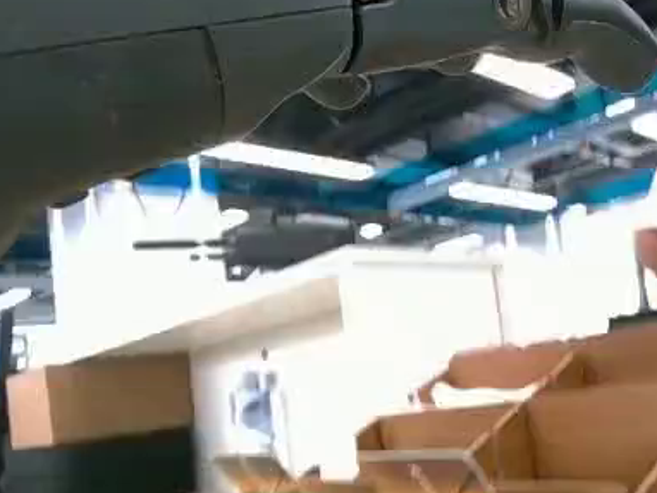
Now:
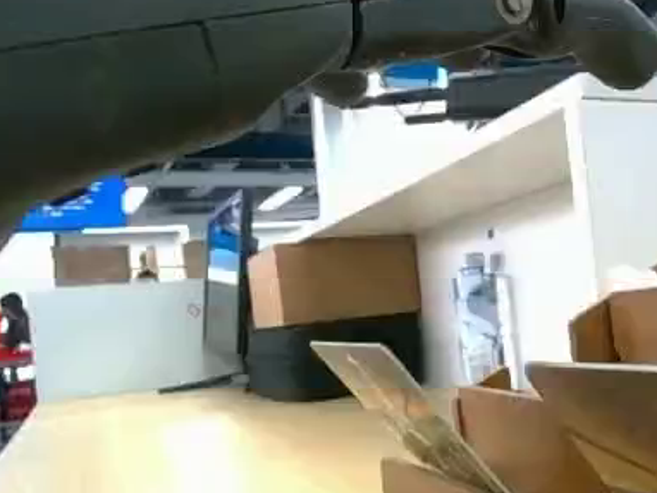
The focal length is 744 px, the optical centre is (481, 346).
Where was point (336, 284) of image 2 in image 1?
[109, 402]
